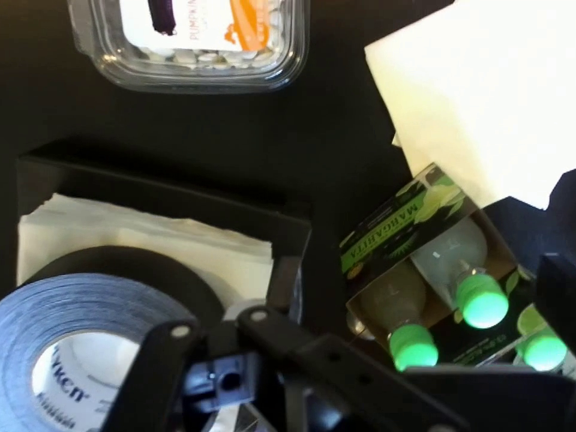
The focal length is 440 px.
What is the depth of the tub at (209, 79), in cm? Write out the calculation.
Physical span: about 15.2 cm
Edge pixels: (76, 47), (308, 47)
Span in pixels = 308 - 76 = 232 px
Distance from the camera = focal length * physical span / span in pixels = 440 * 15.2 / 232 = 28.8 cm
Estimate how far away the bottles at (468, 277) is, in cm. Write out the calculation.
Physical span: about 6.9 cm
Edge pixels: (440, 235), (498, 323)
Span in pixels = sqrt((498 - 440)^2 + (323 - 235)^2) = 105 px
Distance from the camera = focal length * physical span / span in pixels = 440 * 6.9 / 105 = 28.9 cm
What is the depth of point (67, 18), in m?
0.333
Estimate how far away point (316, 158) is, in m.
0.385
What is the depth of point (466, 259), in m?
0.298
